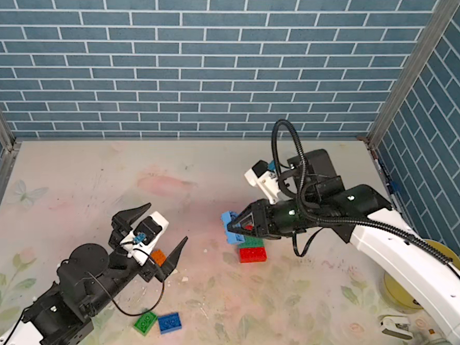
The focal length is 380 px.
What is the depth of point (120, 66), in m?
1.064
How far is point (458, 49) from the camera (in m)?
0.910
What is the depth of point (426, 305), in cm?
47.8
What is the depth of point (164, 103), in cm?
116.6
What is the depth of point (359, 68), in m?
1.067
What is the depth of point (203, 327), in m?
0.865
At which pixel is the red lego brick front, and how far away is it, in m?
(247, 254), 0.939 m
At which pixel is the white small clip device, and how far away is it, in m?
(395, 325), 0.848 m
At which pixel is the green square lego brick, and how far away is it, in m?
(146, 320), 0.857 m
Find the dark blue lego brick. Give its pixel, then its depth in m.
(168, 323), 0.859 m
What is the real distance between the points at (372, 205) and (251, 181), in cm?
23.2
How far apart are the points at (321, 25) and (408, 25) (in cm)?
22.4
